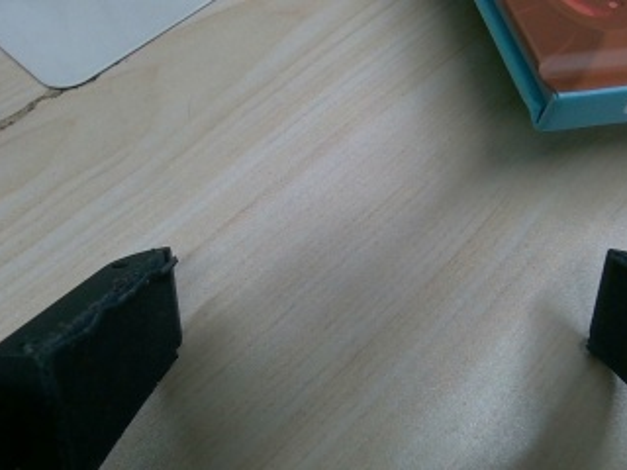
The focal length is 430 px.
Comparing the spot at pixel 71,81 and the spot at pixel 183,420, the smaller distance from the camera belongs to the spot at pixel 183,420.
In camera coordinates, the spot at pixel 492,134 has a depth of 12.0 centimetres.
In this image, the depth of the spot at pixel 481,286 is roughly 10.0 centimetres.
